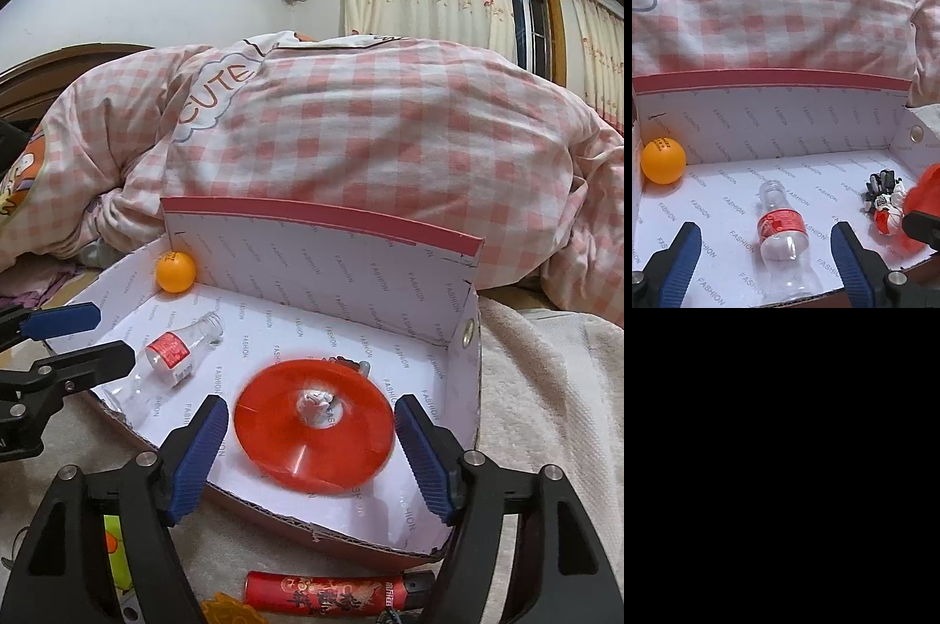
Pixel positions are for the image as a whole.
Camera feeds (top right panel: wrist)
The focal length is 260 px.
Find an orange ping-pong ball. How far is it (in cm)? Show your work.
Pixel: (663, 160)
Edge pixels: (659, 137), (666, 185)
Span in the image = sqrt((666 - 659)**2 + (185 - 137)**2) = 49 px
Physical span ~ 4.0 cm
Depth = focal length * physical span / span in the image = 260 * 4.0 / 49 = 21.2 cm
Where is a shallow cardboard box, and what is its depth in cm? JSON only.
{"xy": [759, 129], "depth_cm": 23.7}
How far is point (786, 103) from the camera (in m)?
0.23
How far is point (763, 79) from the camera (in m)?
0.21
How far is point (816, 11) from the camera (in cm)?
21.3
